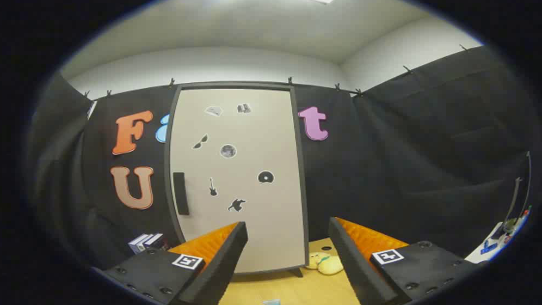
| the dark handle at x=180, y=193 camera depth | 402 mm |
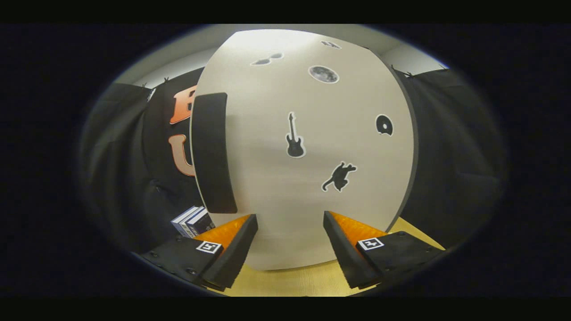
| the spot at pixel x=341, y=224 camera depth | 118 mm |
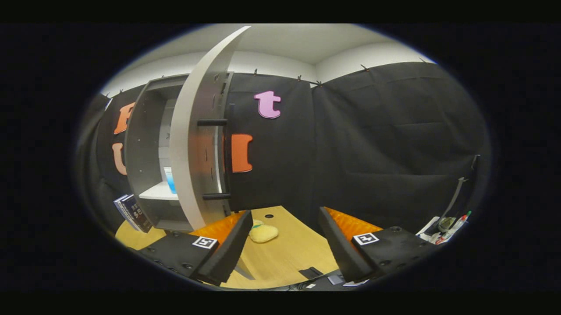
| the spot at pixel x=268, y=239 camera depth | 608 mm |
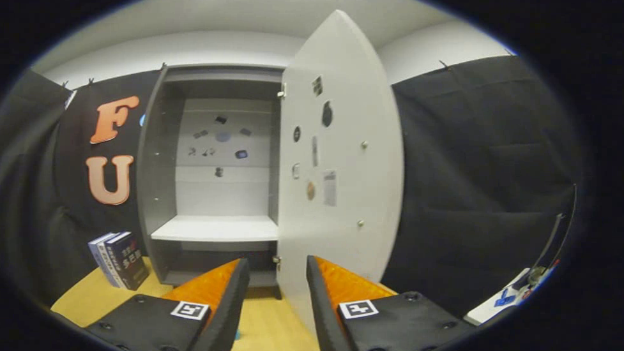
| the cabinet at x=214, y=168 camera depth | 732 mm |
